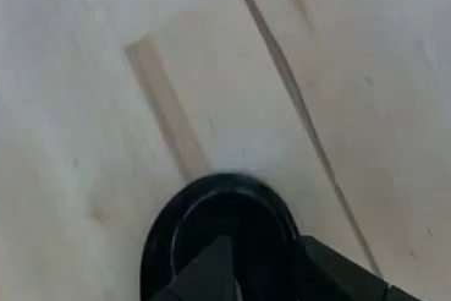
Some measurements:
What distance is the small glossy black teardrop plate at column 264, row 244 from the camera at? Give it in centimetres. Answer: 12.7 cm or so.
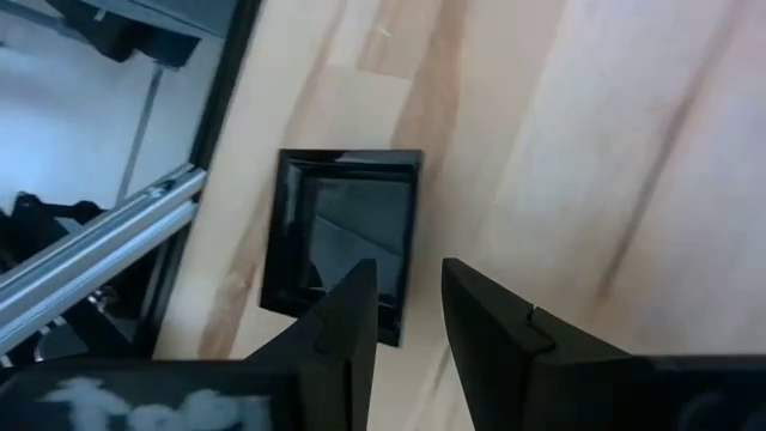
What distance is the square plate at column 345, row 234 from the camera at? Give it in centimetres. Answer: 14.4 cm or so.
